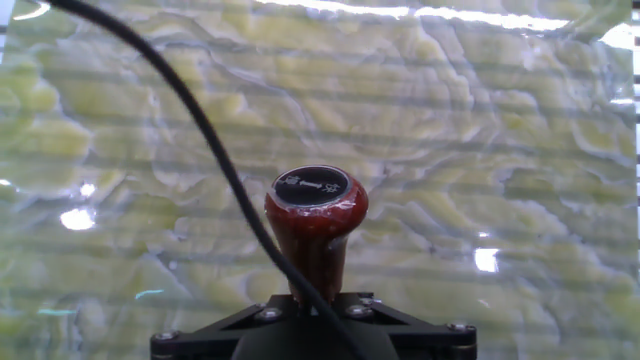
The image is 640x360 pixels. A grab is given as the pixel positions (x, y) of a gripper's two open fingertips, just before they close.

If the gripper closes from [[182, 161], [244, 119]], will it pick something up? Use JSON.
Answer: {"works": true}

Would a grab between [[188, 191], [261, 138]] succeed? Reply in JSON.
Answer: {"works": true}

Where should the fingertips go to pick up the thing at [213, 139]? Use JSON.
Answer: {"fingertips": [[198, 161], [238, 138]]}

